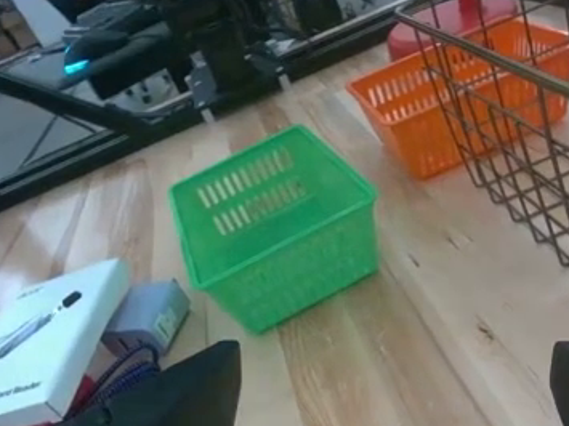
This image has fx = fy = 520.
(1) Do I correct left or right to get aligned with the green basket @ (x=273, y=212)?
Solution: left
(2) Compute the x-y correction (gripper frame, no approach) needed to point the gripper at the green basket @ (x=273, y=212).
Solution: 71 millimetres left, 46 millimetres down
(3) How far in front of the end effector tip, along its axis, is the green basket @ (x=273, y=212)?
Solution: 308 millimetres
